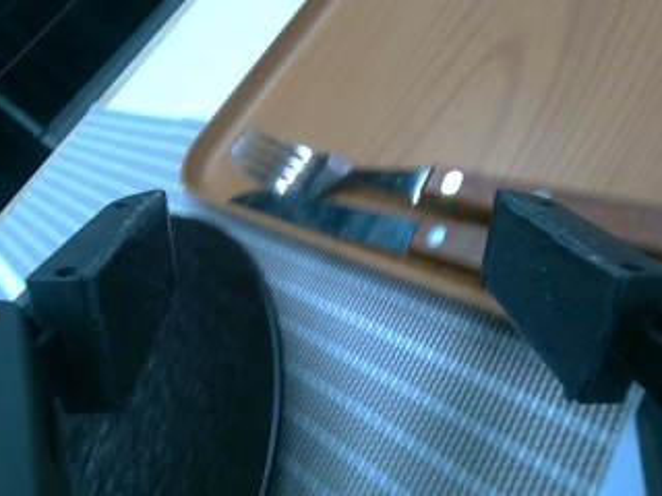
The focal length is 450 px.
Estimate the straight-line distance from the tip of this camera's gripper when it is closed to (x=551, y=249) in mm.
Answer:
48

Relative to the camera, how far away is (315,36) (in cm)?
27.1

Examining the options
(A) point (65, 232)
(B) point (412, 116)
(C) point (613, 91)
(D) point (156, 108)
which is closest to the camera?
(C) point (613, 91)

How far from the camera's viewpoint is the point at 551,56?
6.98 inches

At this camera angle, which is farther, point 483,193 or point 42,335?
point 483,193

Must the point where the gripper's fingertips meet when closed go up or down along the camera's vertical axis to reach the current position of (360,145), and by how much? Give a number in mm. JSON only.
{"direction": "up", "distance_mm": 41}

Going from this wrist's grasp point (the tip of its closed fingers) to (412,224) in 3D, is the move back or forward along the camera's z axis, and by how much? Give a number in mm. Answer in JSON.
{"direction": "forward", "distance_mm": 51}

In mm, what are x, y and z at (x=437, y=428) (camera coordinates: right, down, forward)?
(30, 51, 127)

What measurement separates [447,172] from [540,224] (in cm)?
6.5

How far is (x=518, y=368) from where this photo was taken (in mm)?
127

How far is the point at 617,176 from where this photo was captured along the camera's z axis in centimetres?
14.0

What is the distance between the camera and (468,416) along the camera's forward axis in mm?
126

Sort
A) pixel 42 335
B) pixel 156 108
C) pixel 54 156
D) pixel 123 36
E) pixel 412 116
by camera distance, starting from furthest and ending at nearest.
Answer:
pixel 123 36
pixel 54 156
pixel 156 108
pixel 412 116
pixel 42 335

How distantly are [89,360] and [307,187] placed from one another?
137 mm

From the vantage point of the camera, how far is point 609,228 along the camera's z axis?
12.5cm

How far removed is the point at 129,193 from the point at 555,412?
265 millimetres

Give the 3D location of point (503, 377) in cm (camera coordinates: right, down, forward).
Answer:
(4.8, 3.6, 12.7)

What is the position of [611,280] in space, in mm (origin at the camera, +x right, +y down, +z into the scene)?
(44, 5, 73)

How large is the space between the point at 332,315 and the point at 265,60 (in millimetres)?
177

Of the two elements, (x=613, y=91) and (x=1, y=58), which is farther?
(x=1, y=58)

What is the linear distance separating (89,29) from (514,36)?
179.8 centimetres

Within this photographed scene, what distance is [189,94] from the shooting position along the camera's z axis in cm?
32.5

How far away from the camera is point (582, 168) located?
0.480ft

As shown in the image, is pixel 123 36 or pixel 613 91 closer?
pixel 613 91

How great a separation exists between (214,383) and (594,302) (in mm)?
120

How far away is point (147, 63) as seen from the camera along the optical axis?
40.7 cm

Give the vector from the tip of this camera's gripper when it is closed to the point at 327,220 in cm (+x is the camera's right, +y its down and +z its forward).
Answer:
(0.0, -0.7, 7.3)
